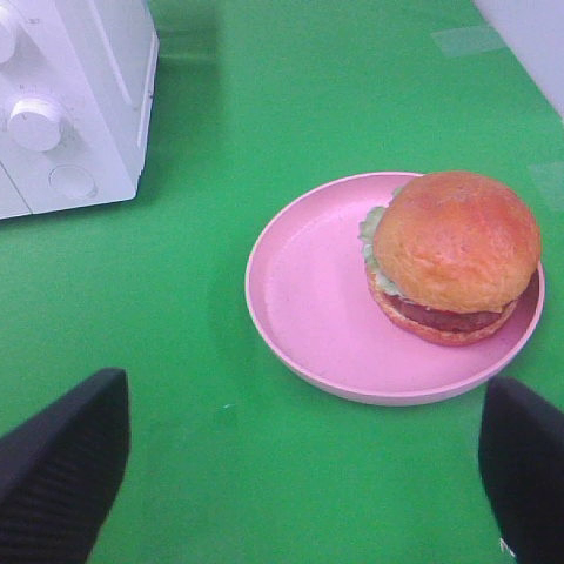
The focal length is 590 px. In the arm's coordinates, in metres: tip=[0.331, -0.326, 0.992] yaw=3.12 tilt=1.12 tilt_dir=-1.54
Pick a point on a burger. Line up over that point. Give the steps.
Burger: at (454, 256)
Spot straight below the gripper: below the image
Error right in the image: about 0.064 m
Error up in the image: about 0.164 m
Image right, in the arm's axes = (cos(yaw), sin(yaw)) = (cos(3.12), sin(3.12)) = (-1.000, 0.022)
Image up, in the arm's axes = (-sin(yaw), cos(yaw)) = (-0.022, -1.000)
Move = error right * image right + error up * image up = 0.064 * (-1.000, 0.022) + 0.164 * (-0.022, -1.000) = (-0.068, -0.163) m
New position = tip + move = (0.331, -0.326) + (-0.068, -0.163) = (0.263, -0.489) m
Distance to move = sqrt((-0.068)^2 + (-0.163)^2) = 0.177 m
Lined up already (within 0.02 m)? 0.177 >= 0.02, so no
